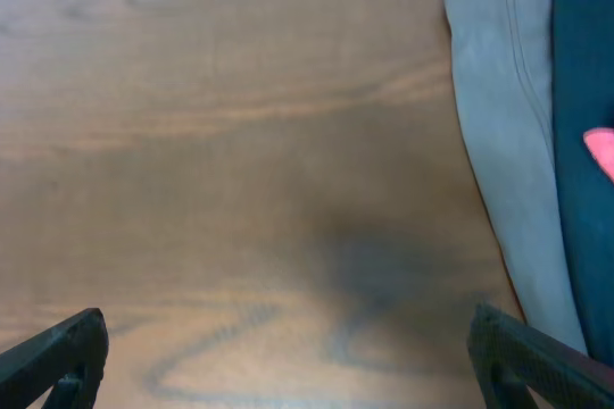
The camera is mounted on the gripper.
how far to the dark blue cloth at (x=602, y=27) from gripper tips in each direction
Measure in cm. -> right: 25.9, then up: 7.7, then forward: 26.3
In a straight line, how far is the grey garment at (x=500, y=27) from the fingertips in cm? -> 36.9
